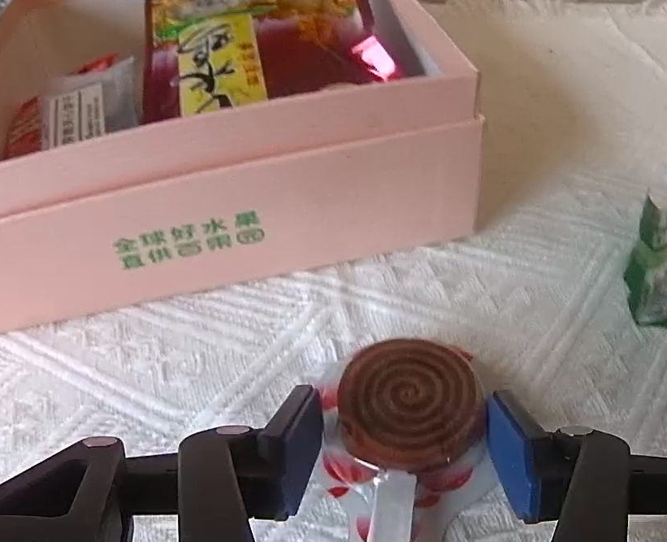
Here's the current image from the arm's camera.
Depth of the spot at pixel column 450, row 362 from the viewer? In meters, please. 0.161 meters
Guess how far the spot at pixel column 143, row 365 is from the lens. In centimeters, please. 19.1 centimeters
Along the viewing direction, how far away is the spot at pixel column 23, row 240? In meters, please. 0.177 meters
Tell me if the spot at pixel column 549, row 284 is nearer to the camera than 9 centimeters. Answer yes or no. no
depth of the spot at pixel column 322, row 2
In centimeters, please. 23.4 centimeters
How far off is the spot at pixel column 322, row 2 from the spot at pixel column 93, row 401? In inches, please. 6.9 inches
